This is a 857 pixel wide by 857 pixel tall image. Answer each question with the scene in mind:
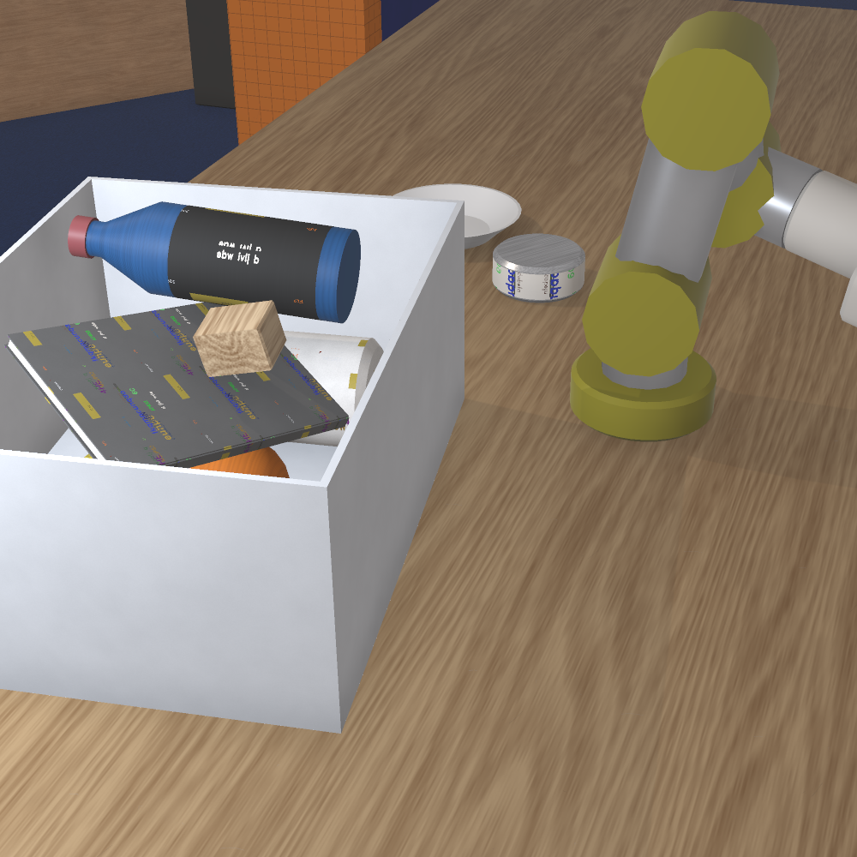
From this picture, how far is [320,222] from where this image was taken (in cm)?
113.1

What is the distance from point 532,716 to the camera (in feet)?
2.832

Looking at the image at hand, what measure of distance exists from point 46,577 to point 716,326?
677 millimetres

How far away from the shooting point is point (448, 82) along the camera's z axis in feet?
6.230

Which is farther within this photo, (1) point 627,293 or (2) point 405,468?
(1) point 627,293

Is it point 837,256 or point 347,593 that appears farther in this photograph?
point 837,256

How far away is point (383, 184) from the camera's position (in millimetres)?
1595

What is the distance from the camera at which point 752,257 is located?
1.418 meters

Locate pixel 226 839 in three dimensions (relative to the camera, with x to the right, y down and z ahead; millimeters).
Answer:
(-107, 219, 784)

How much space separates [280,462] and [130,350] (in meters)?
0.124

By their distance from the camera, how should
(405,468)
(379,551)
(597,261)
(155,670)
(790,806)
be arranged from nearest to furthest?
(790,806) → (155,670) → (379,551) → (405,468) → (597,261)

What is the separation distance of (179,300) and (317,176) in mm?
466

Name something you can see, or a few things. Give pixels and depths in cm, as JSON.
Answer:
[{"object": "book", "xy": [167, 391], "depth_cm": 96.6}, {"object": "bottle", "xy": [229, 257], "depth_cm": 102.5}]

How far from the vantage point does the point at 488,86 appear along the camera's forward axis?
1.881m

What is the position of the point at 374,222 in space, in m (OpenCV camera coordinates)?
(-0.041, -0.157, 1.121)

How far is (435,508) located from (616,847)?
335 millimetres

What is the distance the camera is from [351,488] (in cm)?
82.3

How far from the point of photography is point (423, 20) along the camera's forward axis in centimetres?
215.5
